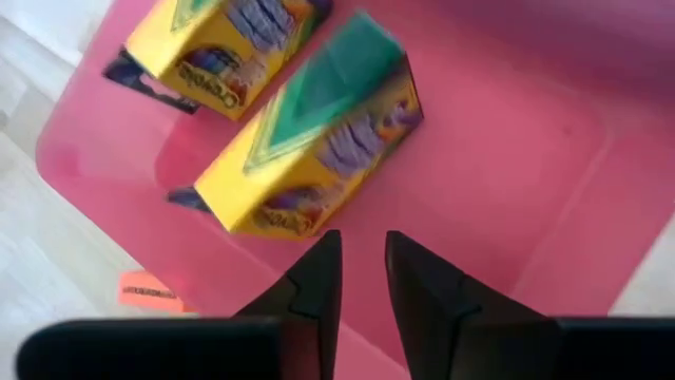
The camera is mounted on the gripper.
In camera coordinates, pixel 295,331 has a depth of 4.0cm.
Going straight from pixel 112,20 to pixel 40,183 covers 14.1cm.
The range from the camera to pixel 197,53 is 16.8cm.
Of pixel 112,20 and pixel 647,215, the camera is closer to pixel 647,215.
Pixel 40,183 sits 27.1cm from the camera.
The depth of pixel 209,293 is 21.8cm.
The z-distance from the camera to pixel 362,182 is 19.4cm.
